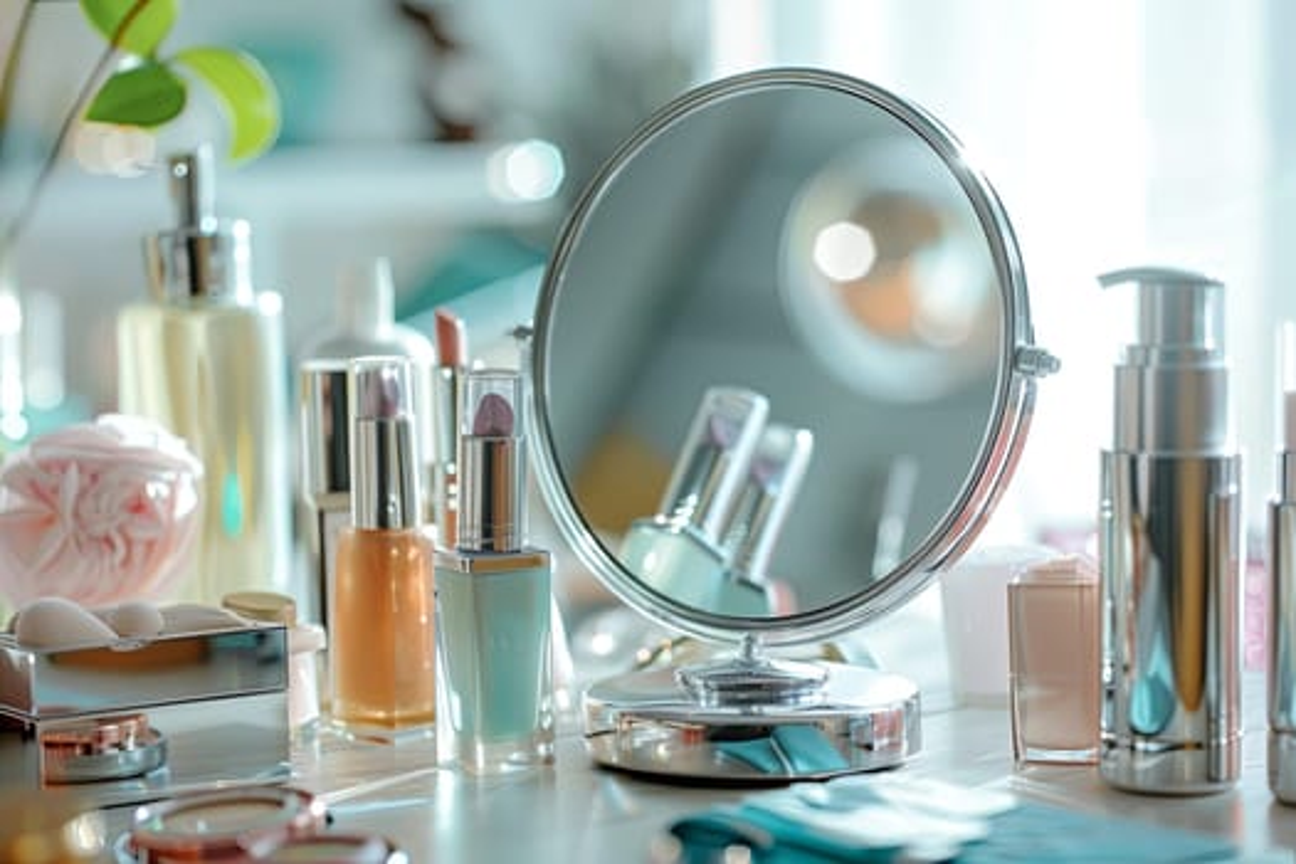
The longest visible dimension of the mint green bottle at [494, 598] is 119 mm.
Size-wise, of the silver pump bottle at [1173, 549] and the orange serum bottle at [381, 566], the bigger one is the silver pump bottle.
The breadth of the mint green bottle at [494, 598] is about 32 mm.
